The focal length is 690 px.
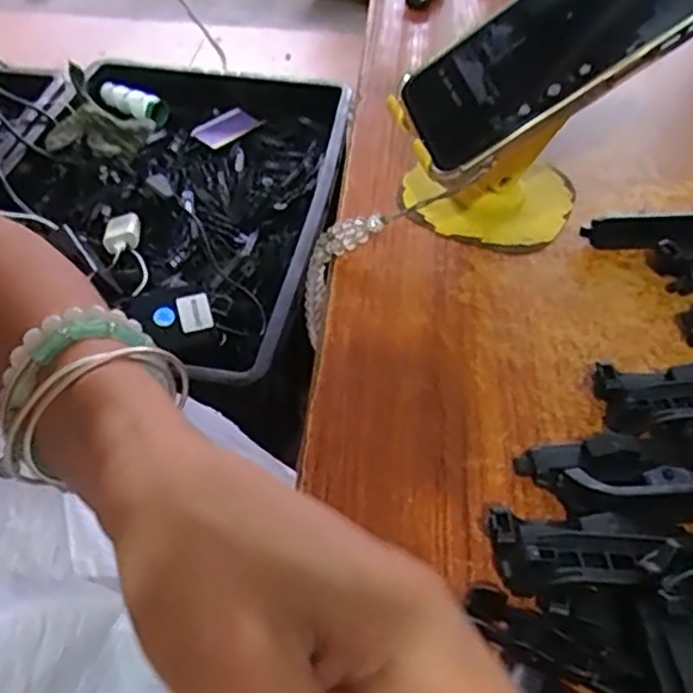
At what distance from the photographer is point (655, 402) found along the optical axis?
0.911ft

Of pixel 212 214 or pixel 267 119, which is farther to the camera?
pixel 267 119

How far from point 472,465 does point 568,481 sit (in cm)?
3.6

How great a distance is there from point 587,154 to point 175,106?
81.1 cm

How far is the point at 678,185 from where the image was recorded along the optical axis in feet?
1.328

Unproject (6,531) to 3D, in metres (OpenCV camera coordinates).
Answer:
(-0.172, 0.093, 0.351)

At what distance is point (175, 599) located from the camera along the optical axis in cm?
14.0

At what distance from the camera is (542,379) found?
302 mm

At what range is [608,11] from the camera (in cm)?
30.5

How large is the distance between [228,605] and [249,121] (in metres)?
0.991

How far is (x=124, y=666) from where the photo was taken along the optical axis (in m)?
0.366

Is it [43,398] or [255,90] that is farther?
[255,90]

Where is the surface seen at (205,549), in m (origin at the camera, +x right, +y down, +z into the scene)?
(-0.029, 0.042, 0.144)

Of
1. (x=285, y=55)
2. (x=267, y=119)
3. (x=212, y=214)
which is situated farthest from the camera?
(x=285, y=55)

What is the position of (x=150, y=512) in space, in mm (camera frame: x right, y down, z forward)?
(-43, 36, 153)

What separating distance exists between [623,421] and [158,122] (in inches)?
37.04

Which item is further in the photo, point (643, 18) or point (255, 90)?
point (255, 90)

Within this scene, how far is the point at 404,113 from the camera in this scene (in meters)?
0.347

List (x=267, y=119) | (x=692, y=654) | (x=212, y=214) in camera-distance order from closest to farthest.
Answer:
(x=692, y=654) → (x=212, y=214) → (x=267, y=119)

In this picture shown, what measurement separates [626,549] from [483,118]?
0.650 feet

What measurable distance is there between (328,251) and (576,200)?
151 millimetres

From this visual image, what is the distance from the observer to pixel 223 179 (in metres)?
0.963

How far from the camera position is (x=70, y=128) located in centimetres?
94.0
